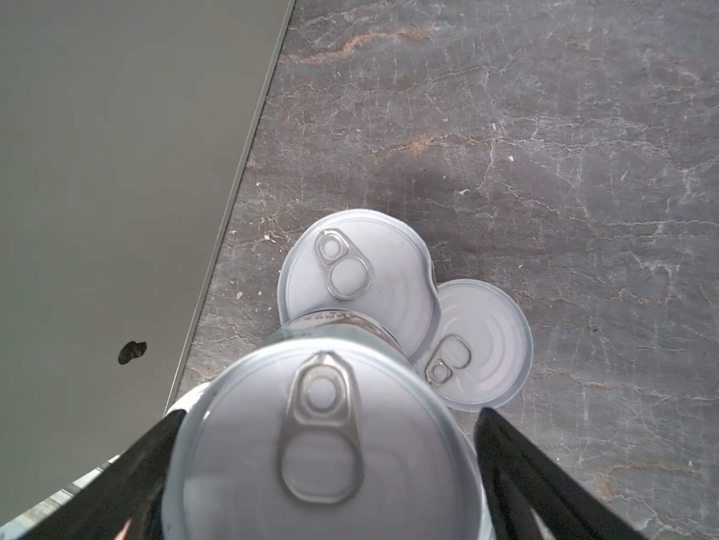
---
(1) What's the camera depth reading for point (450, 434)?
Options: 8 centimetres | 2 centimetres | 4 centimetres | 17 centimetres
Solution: 8 centimetres
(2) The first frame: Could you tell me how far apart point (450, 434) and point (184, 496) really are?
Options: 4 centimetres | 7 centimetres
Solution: 7 centimetres
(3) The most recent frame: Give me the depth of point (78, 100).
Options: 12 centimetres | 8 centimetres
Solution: 12 centimetres
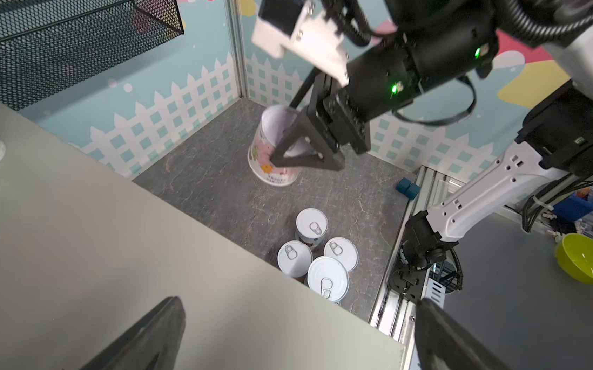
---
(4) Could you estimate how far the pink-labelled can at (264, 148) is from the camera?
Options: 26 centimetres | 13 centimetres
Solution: 26 centimetres
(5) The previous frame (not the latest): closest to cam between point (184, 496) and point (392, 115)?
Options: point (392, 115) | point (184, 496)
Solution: point (184, 496)
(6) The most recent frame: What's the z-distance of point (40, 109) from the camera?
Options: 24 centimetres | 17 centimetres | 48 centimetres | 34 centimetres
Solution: 48 centimetres
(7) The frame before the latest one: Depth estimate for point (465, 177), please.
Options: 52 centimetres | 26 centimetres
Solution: 26 centimetres
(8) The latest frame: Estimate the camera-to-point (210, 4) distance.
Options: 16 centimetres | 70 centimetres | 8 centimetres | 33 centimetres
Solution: 70 centimetres
